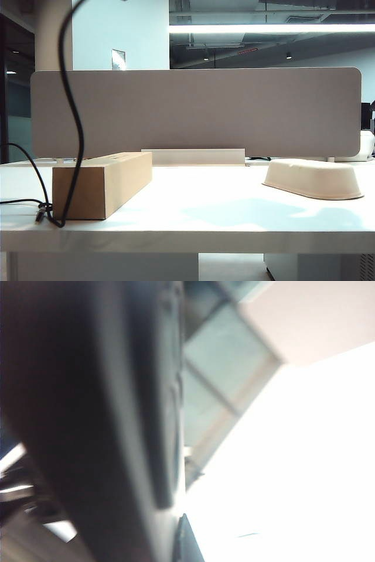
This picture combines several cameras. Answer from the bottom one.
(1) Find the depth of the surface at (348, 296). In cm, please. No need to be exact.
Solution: 68 centimeters
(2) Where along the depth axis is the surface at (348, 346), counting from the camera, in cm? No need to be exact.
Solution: 78 centimeters
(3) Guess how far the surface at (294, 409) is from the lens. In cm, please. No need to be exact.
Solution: 84 centimeters
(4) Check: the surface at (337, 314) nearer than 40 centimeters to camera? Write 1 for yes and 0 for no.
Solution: 0
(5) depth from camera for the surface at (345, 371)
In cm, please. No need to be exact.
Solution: 78 centimeters
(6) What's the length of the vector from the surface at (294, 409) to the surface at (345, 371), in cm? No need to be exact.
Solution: 18 centimeters
